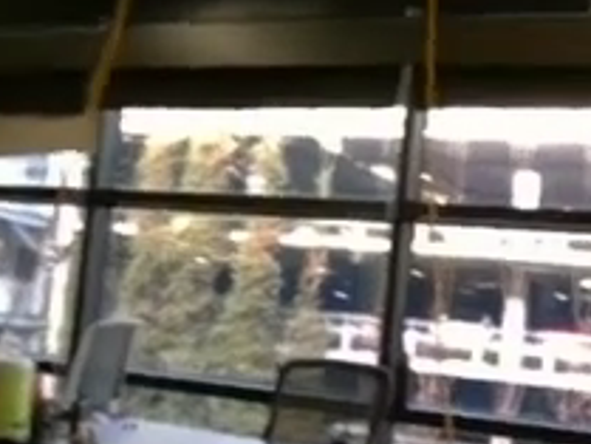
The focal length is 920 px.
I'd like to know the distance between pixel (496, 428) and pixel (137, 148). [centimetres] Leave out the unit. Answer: 215
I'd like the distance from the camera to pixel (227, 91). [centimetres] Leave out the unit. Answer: 433
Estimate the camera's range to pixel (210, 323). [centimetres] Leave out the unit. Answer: 421
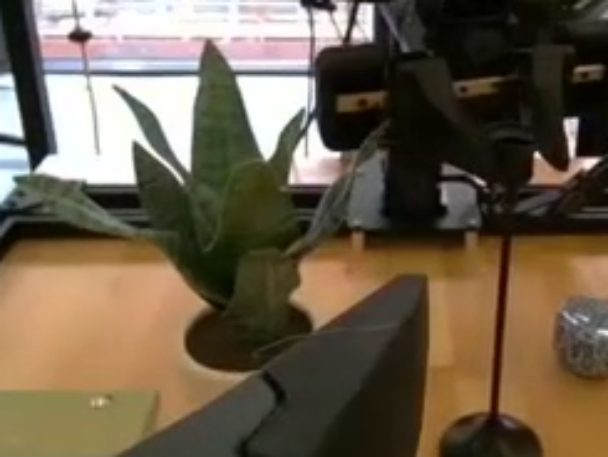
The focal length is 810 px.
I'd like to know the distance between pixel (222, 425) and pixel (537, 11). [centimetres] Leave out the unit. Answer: 44
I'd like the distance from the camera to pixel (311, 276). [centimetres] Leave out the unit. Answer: 73
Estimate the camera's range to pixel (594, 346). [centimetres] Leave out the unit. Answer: 57
